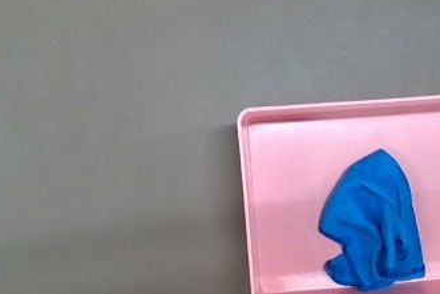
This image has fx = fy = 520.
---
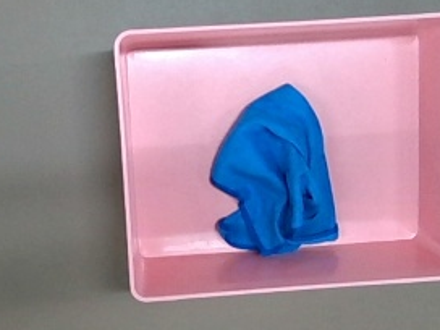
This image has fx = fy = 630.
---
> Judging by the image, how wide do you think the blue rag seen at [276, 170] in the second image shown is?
Best guess: 4.5 inches.
